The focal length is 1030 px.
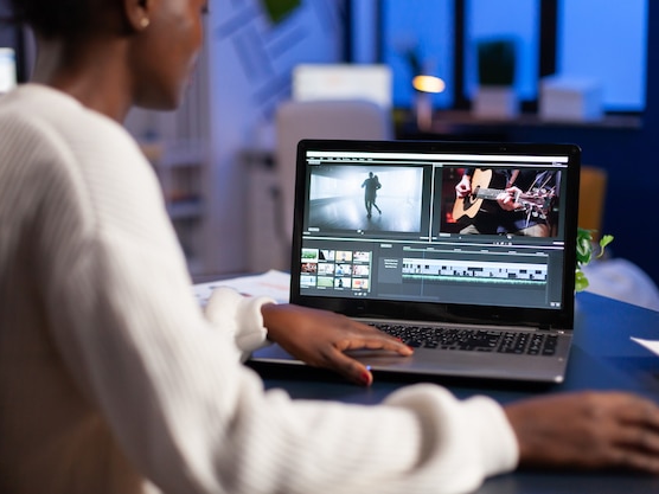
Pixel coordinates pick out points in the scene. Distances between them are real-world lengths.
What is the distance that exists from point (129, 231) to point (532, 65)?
4.64 metres

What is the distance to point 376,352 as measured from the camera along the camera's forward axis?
1.31 metres

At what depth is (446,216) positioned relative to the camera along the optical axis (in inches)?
58.4

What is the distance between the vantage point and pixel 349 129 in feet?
14.3

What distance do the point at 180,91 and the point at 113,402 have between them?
311 millimetres

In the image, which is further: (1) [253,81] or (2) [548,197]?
(1) [253,81]

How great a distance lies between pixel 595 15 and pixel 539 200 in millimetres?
3488

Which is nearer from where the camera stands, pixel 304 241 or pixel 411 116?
pixel 304 241

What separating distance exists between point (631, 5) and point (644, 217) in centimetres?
96

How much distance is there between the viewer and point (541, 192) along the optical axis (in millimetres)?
1470

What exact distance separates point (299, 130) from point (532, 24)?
4.59ft

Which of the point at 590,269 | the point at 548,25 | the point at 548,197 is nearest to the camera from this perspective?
the point at 548,197

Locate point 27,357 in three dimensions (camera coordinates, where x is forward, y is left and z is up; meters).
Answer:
(0.77, 0.23, -0.08)

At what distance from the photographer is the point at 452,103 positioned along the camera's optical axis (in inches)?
221

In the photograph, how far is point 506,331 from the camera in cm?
144

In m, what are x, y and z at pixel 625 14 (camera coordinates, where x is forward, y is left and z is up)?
(4.52, -1.29, 1.02)

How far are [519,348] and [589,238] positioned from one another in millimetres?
365

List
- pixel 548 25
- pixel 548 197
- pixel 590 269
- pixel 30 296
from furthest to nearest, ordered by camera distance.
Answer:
pixel 548 25 > pixel 590 269 > pixel 548 197 > pixel 30 296

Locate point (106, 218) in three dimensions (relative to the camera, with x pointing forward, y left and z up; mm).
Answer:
(709, 154, 20)

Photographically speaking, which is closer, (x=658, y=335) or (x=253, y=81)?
(x=658, y=335)

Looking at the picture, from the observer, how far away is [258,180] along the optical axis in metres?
5.41

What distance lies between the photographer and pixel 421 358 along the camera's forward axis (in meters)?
1.29

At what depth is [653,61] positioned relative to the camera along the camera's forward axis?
4186 millimetres
